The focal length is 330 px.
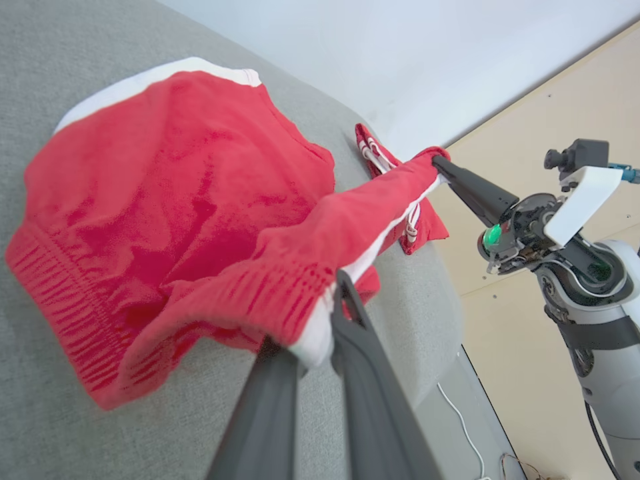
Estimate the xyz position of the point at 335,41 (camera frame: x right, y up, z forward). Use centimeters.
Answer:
(2.9, 40.1, 64.6)

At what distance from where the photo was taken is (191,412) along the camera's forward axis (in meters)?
0.168

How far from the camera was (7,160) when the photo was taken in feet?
0.487

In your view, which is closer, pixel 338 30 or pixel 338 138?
pixel 338 138

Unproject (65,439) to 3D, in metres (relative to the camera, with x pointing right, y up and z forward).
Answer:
(-0.102, -0.080, 0.126)

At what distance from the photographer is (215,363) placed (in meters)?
0.189

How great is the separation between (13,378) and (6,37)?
0.198 metres

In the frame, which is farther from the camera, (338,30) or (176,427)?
(338,30)

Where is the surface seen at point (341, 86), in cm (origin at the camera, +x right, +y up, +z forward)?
(4.8, 36.8, 77.3)

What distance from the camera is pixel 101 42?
0.236 m

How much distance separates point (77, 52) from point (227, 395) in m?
0.249

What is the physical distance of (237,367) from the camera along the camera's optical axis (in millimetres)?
198

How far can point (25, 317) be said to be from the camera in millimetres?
130

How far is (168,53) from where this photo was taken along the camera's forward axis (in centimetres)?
29.5

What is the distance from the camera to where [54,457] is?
0.122 metres

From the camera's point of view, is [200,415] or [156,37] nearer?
[200,415]

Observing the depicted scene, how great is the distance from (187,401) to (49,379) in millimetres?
63

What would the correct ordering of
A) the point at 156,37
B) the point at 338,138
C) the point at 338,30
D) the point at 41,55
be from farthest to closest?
1. the point at 338,30
2. the point at 338,138
3. the point at 156,37
4. the point at 41,55

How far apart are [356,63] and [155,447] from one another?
776 mm

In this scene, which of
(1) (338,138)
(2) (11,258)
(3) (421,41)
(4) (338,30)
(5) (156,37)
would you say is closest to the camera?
(2) (11,258)

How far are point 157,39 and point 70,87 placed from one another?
0.454 feet

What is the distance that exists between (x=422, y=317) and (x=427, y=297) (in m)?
0.055

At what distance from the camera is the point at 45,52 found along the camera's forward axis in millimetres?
193
